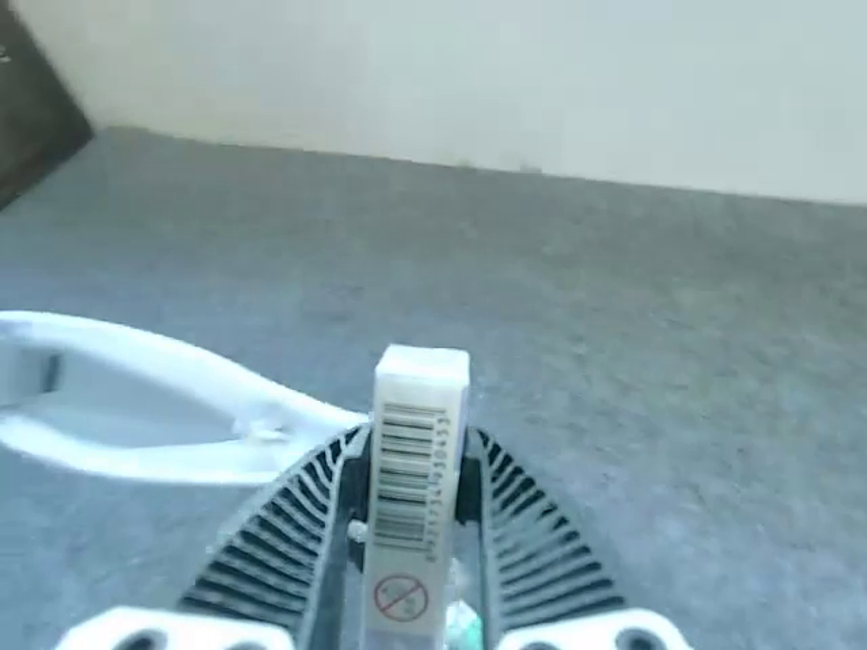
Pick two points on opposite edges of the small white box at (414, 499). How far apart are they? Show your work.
Real size ~ 1.7 cm
Endpoints: (369, 496), (455, 502)
Apparent size = sqrt((455 - 369)**2 + (502 - 496)**2) = 86 px
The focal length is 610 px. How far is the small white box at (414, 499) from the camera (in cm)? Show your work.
Depth = focal length * real size / apparent size = 610 * 1.7 / 86 = 12.1 cm
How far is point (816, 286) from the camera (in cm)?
37.8
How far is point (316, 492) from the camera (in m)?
0.106
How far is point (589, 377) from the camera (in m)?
0.362
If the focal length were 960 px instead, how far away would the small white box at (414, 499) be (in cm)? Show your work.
Depth = focal length * real size / apparent size = 960 * 1.7 / 86 = 19.0 cm
